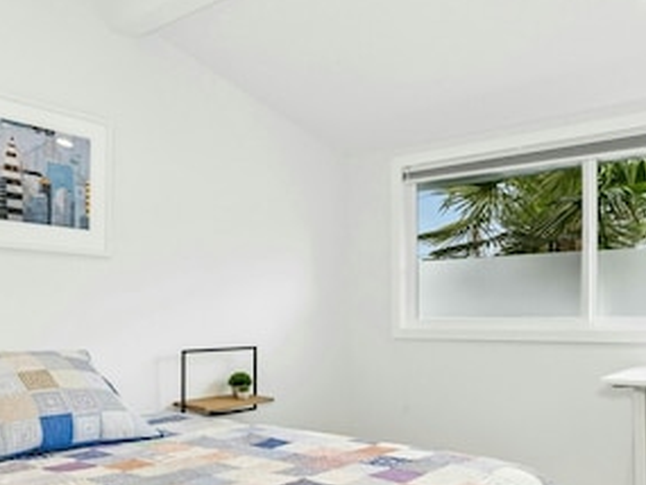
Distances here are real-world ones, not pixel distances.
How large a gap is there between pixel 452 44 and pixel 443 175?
41.6 inches

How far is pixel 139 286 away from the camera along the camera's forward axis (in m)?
3.30

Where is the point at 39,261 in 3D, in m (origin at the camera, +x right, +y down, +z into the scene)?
(-1.18, 0.09, 2.95)

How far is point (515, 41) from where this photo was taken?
10.3 feet

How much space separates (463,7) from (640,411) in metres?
1.88

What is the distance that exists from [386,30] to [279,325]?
67.8 inches

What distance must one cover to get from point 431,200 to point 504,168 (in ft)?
1.94

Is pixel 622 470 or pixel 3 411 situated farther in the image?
pixel 622 470

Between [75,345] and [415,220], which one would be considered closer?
[75,345]

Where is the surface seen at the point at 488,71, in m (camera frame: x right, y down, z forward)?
(0.80, -0.81, 3.39)

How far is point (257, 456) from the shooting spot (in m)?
2.11

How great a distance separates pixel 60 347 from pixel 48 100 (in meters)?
1.05

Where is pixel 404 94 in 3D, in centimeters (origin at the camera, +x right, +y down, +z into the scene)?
(44, -77, 374)

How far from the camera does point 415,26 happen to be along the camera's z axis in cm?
318

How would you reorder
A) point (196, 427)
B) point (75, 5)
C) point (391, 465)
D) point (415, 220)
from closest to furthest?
1. point (391, 465)
2. point (196, 427)
3. point (75, 5)
4. point (415, 220)

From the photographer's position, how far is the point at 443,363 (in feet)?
13.1

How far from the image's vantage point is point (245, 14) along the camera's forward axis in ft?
10.9

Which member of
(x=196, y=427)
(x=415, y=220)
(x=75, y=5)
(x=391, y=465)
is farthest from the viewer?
(x=415, y=220)

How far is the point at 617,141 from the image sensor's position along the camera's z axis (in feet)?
11.3

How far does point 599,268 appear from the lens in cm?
355

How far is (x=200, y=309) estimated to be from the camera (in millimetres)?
3572

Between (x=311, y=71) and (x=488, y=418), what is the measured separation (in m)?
2.11
